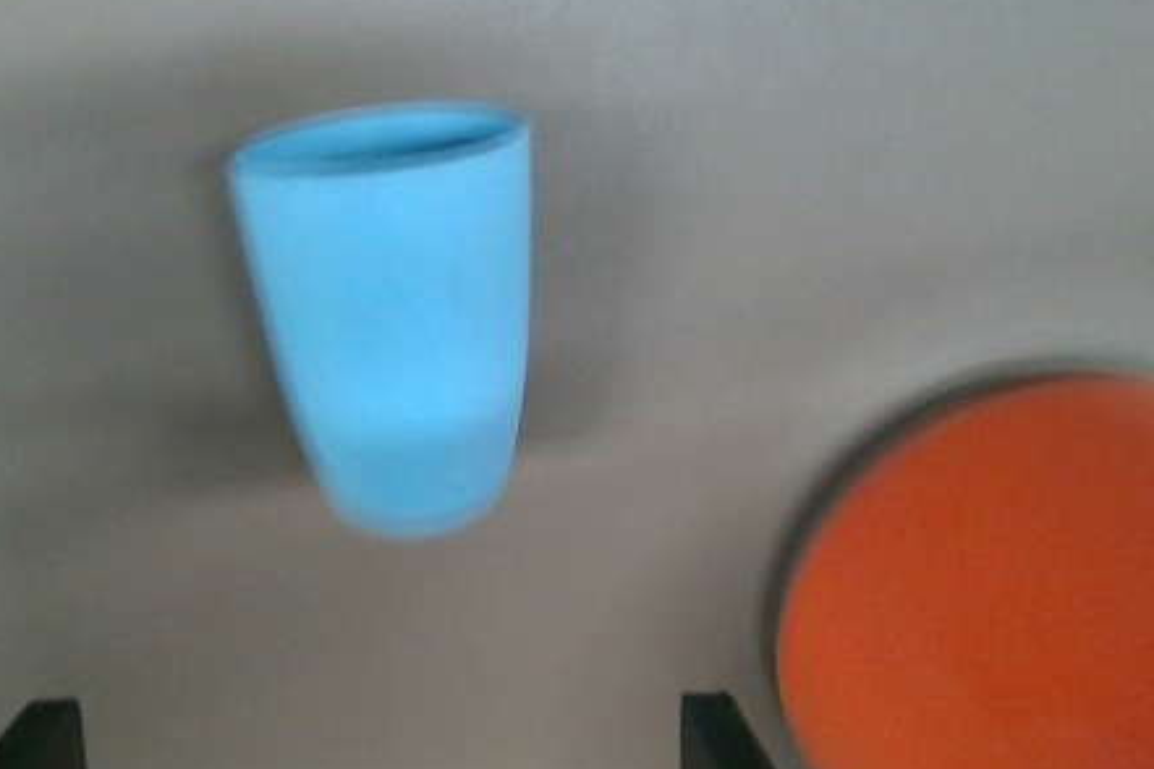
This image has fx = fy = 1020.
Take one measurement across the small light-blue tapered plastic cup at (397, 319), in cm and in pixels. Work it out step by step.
True span ≈ 6.9 cm
Endpoints: (265, 319), (527, 319)
Apparent span = 527 - 265 = 262 px
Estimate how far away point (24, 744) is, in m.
0.13
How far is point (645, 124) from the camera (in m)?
0.29
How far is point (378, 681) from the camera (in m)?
0.34
